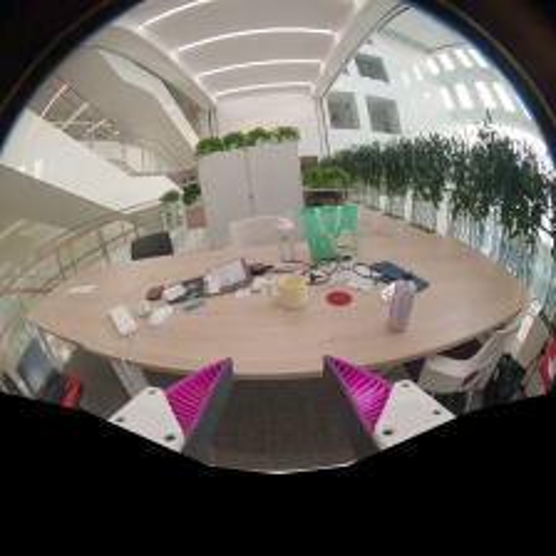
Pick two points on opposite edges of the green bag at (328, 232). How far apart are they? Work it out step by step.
Actual size ≈ 24.0 cm
Endpoints: (306, 232), (356, 232)
Size in pixels = 356 - 306 = 50 px
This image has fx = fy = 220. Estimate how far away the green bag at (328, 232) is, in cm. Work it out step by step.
Depth = focal length * actual size / size in pixels = 220 * 24.0 / 50 = 105.6 cm
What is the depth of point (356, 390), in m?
0.101
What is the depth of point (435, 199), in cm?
245.0
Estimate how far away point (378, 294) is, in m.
0.728
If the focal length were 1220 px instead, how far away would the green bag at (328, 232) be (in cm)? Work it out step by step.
Depth = focal length * actual size / size in pixels = 1220 * 24.0 / 50 = 585.6 cm
